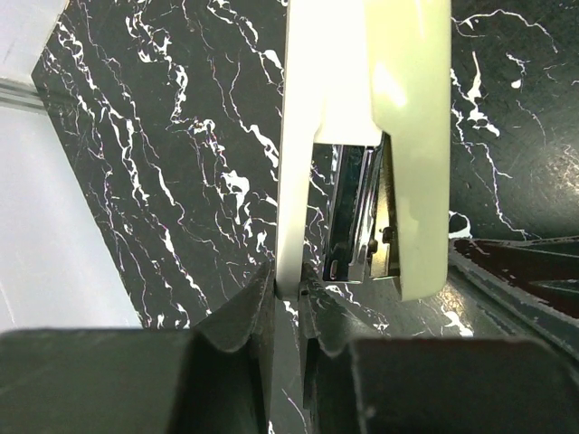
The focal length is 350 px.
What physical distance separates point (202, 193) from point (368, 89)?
0.329m

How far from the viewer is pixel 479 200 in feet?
0.849

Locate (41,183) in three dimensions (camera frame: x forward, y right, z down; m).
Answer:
(0.522, -0.374, -0.056)

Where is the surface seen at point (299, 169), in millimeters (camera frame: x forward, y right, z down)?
(99, 3, -14)

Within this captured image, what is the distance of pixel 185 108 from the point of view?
1.328 ft

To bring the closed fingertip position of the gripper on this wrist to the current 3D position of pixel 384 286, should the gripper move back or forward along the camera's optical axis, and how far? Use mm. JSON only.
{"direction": "forward", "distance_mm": 149}

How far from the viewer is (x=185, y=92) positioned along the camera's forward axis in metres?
0.404

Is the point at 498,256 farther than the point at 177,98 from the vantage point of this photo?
No

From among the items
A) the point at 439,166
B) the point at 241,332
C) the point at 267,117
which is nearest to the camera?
the point at 241,332

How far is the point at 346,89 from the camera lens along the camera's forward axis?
0.296 feet

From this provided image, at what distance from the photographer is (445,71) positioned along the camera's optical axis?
0.285 ft

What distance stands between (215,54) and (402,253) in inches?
13.65

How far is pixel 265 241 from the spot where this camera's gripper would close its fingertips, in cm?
20.8

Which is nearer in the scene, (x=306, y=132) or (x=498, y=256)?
(x=306, y=132)

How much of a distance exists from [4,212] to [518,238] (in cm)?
58.2

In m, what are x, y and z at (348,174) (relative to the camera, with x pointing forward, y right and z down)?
(0.106, 0.017, -0.014)

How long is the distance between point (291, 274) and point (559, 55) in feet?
0.809

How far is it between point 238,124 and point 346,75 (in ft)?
0.962

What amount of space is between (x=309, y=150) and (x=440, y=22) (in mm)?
43

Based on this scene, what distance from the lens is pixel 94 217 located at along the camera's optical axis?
1.656ft

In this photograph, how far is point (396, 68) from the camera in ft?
0.282

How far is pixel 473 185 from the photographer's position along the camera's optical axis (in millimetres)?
260

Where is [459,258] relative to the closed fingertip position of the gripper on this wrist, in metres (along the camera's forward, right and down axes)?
(0.002, 0.074, -0.003)

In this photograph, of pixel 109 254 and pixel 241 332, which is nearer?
pixel 241 332

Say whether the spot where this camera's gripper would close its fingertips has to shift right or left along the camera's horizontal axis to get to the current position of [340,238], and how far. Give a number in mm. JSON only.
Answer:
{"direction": "right", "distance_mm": 18}

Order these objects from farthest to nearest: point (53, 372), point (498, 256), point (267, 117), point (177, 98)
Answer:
point (177, 98), point (267, 117), point (498, 256), point (53, 372)

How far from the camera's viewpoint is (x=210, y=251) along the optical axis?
15.54 inches
